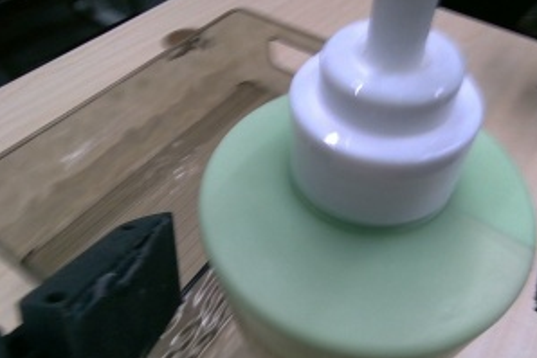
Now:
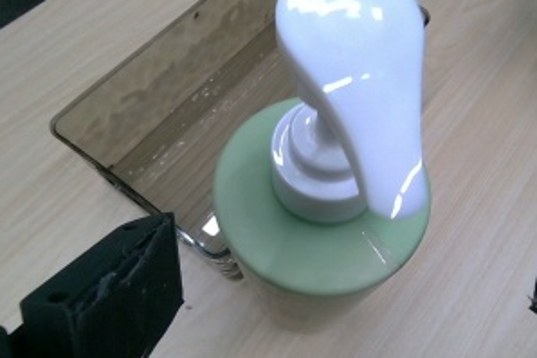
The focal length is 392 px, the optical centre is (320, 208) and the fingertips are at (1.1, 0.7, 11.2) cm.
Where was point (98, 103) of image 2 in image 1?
[13, 173]
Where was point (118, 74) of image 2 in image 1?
[39, 140]
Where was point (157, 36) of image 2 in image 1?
[92, 98]
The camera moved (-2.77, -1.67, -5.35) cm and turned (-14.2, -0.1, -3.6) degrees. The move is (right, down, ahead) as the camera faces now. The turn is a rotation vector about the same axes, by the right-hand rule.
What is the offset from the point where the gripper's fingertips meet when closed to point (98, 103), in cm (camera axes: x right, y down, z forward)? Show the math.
Same point in image 1: (13, 173)
Lens distortion: small
Corrected for the turn = (13, 173) rotated by (14.2, 0.1, 3.6) degrees = (1, 50)
Parallax in x = 1 - 98 = -97 px
Pixels from centre = 1 - 320 = -319 px
Depth = (focal length * move right - pixels from centre * move ahead) / parallax = (392 * (-2.77) - (-319) * (-5.35)) / (-97) = (-1085.84 - 1706.65) / (-97) = -2792.49 / (-97) = 28.8 cm
Right of the camera ~ -16.5 cm
Down from the camera ~ -7.8 cm
From the fingertips = (right, down, depth) - fingertips = (-16.5, -7.8, 28.8) - (1.1, 0.7, 11.2) = (-17.6, -8.5, 17.6) cm
Between the fingers? no
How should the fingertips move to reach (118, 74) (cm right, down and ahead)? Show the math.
Same point in image 1: (39, 140)
Lens distortion: small
Corrected for the turn = (39, 140) rotated by (14.2, 0.1, 3.6) degrees = (25, 14)
Parallax in x = 25 - 118 = -93 px
Pixels from centre = 25 - 320 = -295 px
Depth = (focal length * move right - pixels from centre * move ahead) / parallax = (392 * (-2.77) - (-295) * (-5.35)) / (-93) = (-1085.84 - 1578.25) / (-93) = -2664.09 / (-93) = 28.6 cm
Right of the camera ~ -14.9 cm
Down from the camera ~ -9.9 cm
From the fingertips = (right, down, depth) - fingertips = (-14.9, -9.9, 28.6) - (1.1, 0.7, 11.2) = (-16.0, -10.6, 17.4) cm
Between the fingers? no
